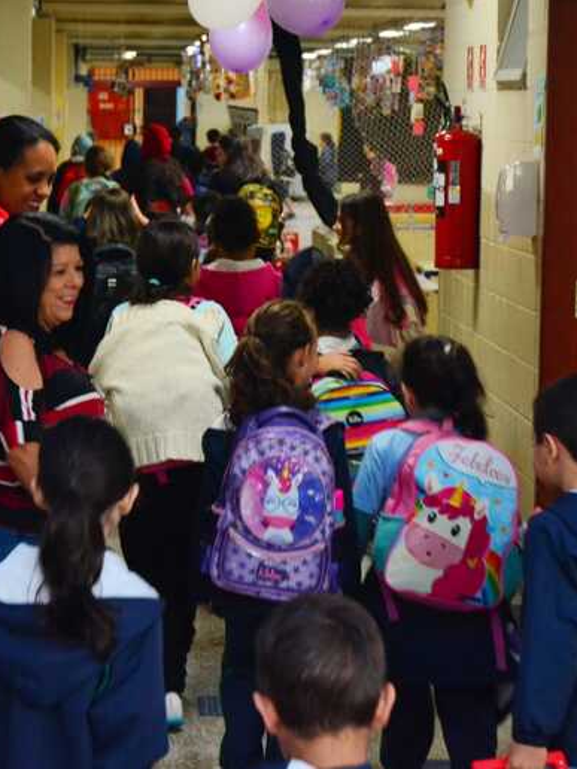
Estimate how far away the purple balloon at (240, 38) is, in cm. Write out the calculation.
Edges: (212, 56), (271, 27)
Physical span ≈ 29.6 cm
Span in pixels = √((271 - 212)² + (56 - 27)²) = 66 px
Focal length ≈ 1720 px
Distance from the camera = focal length · physical span / span in pixels = 1720 · 29.6 / 66 = 771.4 cm
